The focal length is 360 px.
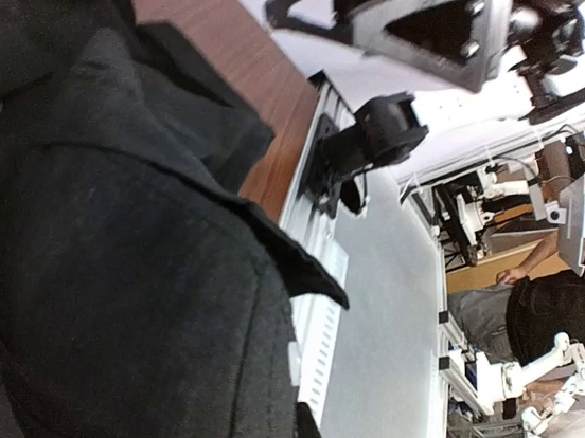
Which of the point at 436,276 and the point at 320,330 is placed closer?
the point at 320,330

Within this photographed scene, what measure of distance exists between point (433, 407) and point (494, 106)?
537 millimetres

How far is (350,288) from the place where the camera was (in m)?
0.46

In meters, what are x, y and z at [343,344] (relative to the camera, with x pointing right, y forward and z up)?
(0.062, 0.407, -0.150)

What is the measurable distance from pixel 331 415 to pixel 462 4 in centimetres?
37.9

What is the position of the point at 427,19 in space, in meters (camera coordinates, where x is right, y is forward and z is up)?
(0.064, 0.143, 0.095)

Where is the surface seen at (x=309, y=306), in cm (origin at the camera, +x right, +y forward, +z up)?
(1.9, 37.8, -9.4)

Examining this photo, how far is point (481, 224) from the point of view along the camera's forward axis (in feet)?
4.05

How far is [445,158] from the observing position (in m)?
0.70

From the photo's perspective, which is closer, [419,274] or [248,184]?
[248,184]

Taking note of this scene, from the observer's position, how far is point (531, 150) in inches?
23.60

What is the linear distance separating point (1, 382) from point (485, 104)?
1.842 feet

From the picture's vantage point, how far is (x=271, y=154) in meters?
0.42

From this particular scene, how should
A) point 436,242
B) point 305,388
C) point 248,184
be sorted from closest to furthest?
point 305,388, point 248,184, point 436,242

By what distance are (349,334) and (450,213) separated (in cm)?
94.6

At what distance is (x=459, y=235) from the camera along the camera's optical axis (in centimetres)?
125.9

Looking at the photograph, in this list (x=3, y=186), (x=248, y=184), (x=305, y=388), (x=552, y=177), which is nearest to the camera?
(x=3, y=186)

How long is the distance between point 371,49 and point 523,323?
131.6cm

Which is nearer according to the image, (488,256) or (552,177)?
(552,177)

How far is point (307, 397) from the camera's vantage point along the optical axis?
0.33 m

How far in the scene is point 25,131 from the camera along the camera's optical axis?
186mm

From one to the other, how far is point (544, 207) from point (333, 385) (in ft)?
2.20

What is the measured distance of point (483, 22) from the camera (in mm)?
132
